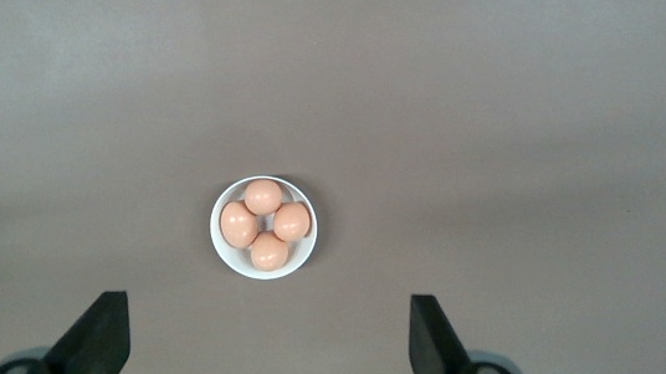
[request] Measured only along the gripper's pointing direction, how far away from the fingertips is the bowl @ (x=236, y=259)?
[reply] 36.9 centimeters.
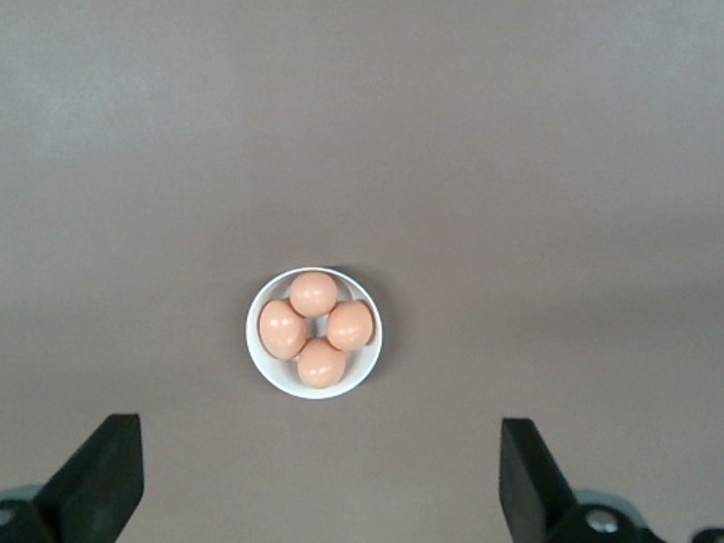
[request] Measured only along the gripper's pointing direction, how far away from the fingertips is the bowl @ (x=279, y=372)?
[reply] 37.0 centimeters.
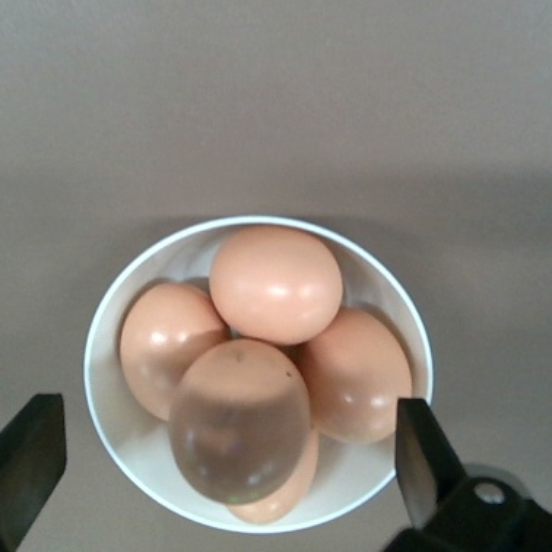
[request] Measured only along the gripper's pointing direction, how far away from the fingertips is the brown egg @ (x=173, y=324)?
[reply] 2.9 centimeters.
